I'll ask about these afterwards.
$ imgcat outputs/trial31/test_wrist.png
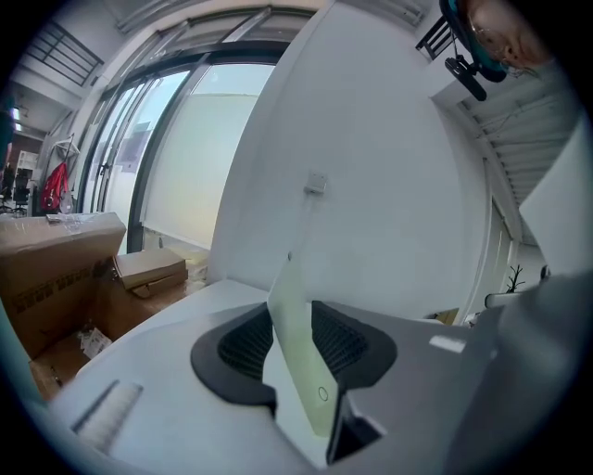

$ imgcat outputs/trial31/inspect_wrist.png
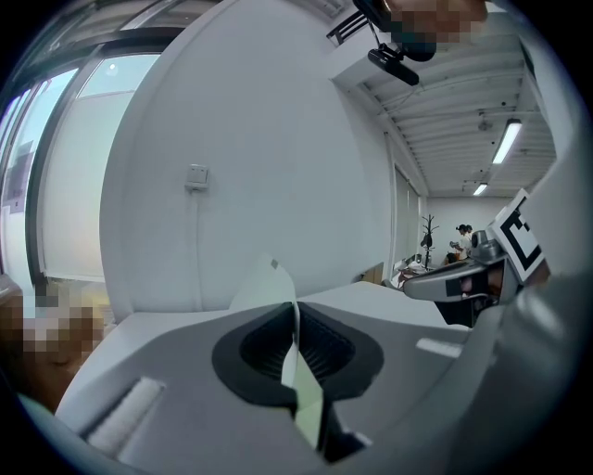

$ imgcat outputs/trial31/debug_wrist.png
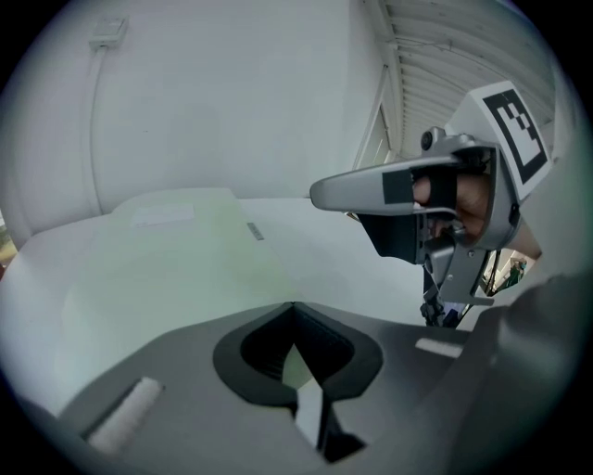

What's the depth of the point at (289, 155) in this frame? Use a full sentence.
Seen from the camera, the point at (289, 155) lies at a depth of 0.67 metres.
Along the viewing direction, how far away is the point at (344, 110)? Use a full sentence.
Looking through the camera, the point at (344, 110) is about 0.79 metres away.
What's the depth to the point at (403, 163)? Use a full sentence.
The picture puts the point at (403, 163) at a depth of 0.07 metres.
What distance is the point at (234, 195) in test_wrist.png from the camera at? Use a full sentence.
From where the picture was taken, the point at (234, 195) in test_wrist.png is about 0.54 metres away.
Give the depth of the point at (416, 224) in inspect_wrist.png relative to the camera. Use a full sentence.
The point at (416, 224) in inspect_wrist.png lies at roughly 3.41 metres from the camera.
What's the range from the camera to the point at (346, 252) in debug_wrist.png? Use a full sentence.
The point at (346, 252) in debug_wrist.png sits 0.35 metres from the camera.
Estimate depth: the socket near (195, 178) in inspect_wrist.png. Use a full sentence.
Along the camera's viewing axis, the socket near (195, 178) in inspect_wrist.png is 0.42 metres out.
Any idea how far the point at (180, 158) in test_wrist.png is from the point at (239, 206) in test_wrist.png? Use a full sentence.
Between the point at (180, 158) in test_wrist.png and the point at (239, 206) in test_wrist.png, the distance is 0.86 metres.
